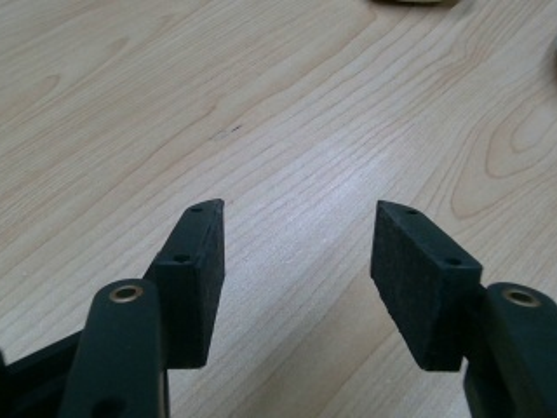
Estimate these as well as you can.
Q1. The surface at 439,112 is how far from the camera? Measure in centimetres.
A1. Close to 19.9 cm.

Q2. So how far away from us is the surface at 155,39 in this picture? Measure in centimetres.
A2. About 24.3 cm.

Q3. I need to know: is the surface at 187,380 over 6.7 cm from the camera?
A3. yep

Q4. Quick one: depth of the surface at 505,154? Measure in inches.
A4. Close to 7.2 in.

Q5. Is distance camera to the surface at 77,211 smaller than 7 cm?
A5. nope

